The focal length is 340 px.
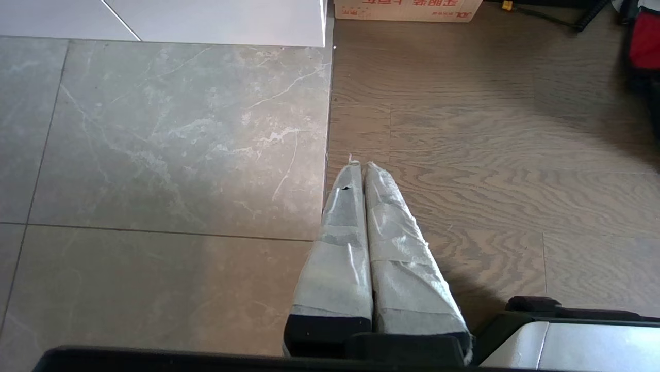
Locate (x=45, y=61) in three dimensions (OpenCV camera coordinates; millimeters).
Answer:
(-664, -302, 768)

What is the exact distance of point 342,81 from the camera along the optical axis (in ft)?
2.43

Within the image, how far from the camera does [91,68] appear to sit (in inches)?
29.90

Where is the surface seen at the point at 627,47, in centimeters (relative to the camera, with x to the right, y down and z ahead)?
(65.9, -32.0, 73.7)

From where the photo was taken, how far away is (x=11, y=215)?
711mm

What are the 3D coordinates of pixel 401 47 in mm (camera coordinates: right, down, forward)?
(159, -326, 753)

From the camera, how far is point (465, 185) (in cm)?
69.0

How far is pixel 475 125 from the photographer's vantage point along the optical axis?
71.3 cm

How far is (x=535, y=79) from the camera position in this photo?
73.0 centimetres

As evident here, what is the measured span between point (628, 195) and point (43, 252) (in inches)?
47.86

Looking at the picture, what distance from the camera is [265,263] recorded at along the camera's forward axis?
0.66 meters

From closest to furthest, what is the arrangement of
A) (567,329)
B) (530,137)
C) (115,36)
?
(567,329)
(115,36)
(530,137)

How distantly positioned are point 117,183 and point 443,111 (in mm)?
713

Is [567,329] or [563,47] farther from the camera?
[563,47]

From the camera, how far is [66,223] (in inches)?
27.32

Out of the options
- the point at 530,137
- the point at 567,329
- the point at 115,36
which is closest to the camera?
the point at 567,329

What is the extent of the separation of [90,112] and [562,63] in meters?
1.06

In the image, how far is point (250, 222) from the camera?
67.7 centimetres

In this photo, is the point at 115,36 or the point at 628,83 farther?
the point at 628,83

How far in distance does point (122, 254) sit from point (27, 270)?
210mm

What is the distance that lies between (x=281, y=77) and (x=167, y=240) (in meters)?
0.42

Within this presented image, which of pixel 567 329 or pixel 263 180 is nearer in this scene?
pixel 567 329

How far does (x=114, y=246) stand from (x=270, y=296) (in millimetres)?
340
